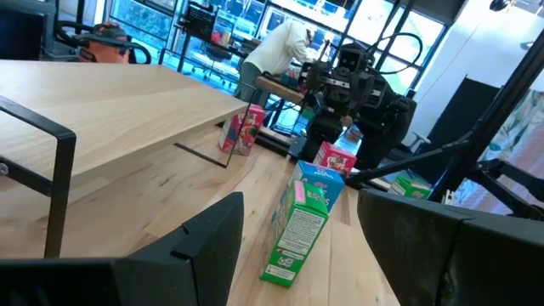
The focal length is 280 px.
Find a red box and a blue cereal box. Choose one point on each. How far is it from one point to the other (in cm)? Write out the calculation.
Red box: pixel (335, 158), depth ≈ 61.0 cm
Blue cereal box: pixel (314, 174), depth ≈ 42.1 cm
Difference in the image plane ≈ 7.6 cm
Depth difference = 61.0 - 42.1 = 18.9 cm
Straight-line distance = √(difference in the image plane² + depth difference²) = √(7.6² + 18.9²) = 20.4 cm
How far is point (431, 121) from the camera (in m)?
3.897
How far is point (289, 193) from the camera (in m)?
0.374
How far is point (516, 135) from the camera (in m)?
3.059
